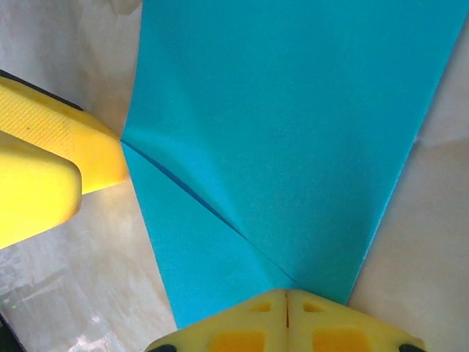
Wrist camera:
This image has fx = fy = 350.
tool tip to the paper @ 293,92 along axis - 1.4 cm
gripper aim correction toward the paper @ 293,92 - right by 0.2 cm; up by 5.4 cm
